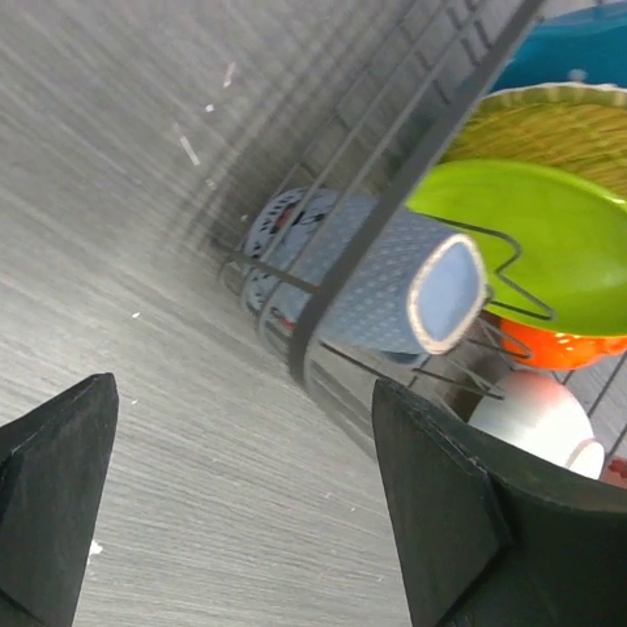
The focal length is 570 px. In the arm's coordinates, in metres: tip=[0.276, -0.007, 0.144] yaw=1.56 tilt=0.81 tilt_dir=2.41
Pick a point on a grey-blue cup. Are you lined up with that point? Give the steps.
Grey-blue cup: at (379, 281)
Where the gripper would land if lowered vertically: (79, 287)
Offset right in the image ~ 0.077 m
Offset up in the image ~ 0.013 m
Image right, in the arm's axes = (cos(yaw), sin(yaw)) = (cos(1.56), sin(1.56)) = (0.011, 1.000)
Image up, in the arm's axes = (-sin(yaw), cos(yaw)) = (-1.000, 0.011)
Move = offset right * image right + offset up * image up = 0.077 * (0.011, 1.000) + 0.013 * (-1.000, 0.011) = (-0.012, 0.077) m
Target = tip + move = (0.276, -0.007) + (-0.012, 0.077) = (0.264, 0.070) m
Length of the move = sqrt((-0.012)**2 + 0.077**2) = 0.078 m
Lined up (within 0.02 m)? 0.078 >= 0.02, so no
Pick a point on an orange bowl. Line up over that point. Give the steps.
Orange bowl: at (567, 350)
Where the gripper would land if lowered vertically: (79, 287)
Offset right in the image ~ 0.313 m
Offset up in the image ~ -0.075 m
Image right, in the arm's axes = (cos(yaw), sin(yaw)) = (cos(1.56), sin(1.56)) = (0.011, 1.000)
Image up, in the arm's axes = (-sin(yaw), cos(yaw)) = (-1.000, 0.011)
Move = offset right * image right + offset up * image up = 0.313 * (0.011, 1.000) + (-0.075) * (-1.000, 0.011) = (0.078, 0.312) m
Target = tip + move = (0.276, -0.007) + (0.078, 0.312) = (0.354, 0.305) m
Length of the move = sqrt(0.078**2 + 0.312**2) = 0.322 m
Already lined up (within 0.02 m)? 0.322 >= 0.02, so no
